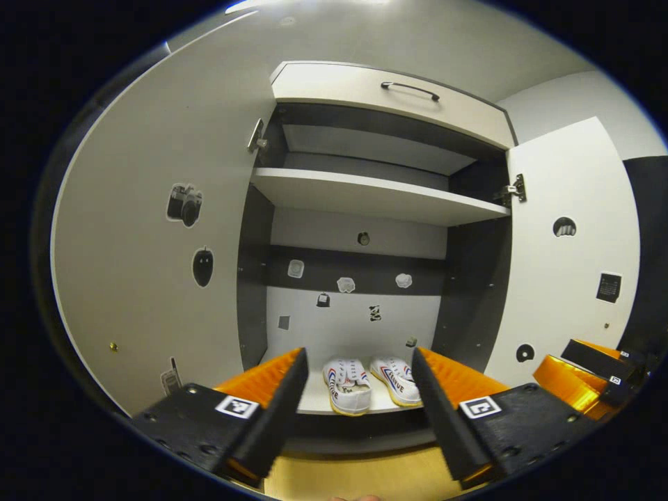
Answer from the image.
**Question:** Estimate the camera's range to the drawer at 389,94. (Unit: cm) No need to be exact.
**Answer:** 30 centimeters

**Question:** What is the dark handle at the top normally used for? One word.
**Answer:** Pulling

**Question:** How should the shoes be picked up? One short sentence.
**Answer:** Grip each shoe gently by its sides or heel and lift it clear of the cabinet.

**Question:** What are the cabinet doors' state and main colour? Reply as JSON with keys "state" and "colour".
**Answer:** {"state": "open", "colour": "white"}

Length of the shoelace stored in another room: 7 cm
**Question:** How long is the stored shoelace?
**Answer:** 7 cm

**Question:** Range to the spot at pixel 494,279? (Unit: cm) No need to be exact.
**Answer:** 37 centimeters

